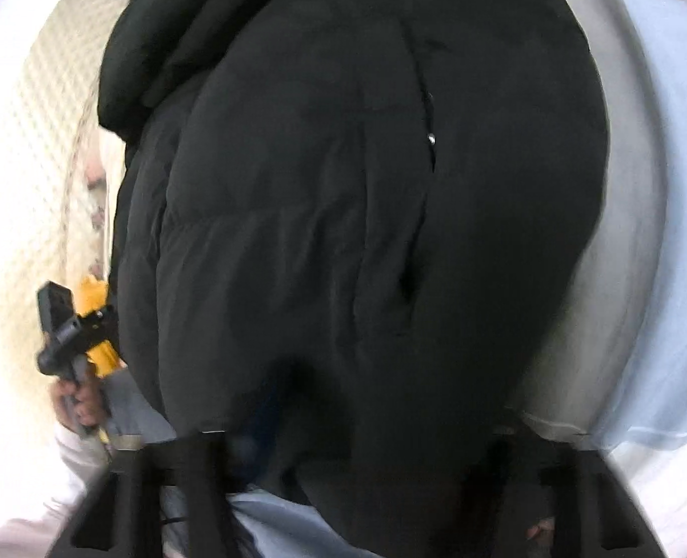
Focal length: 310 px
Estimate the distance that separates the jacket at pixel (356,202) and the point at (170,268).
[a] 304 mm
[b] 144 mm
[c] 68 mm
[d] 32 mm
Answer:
b
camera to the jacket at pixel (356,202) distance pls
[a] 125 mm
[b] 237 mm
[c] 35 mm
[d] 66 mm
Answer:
a
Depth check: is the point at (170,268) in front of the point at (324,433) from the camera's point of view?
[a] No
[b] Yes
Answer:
a
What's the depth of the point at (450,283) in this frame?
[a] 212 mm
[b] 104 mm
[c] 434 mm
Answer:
b
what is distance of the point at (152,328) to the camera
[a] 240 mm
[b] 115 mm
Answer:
a
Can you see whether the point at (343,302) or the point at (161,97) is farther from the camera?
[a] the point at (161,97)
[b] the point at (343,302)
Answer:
a
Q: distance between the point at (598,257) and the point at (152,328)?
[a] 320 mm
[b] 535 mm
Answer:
a
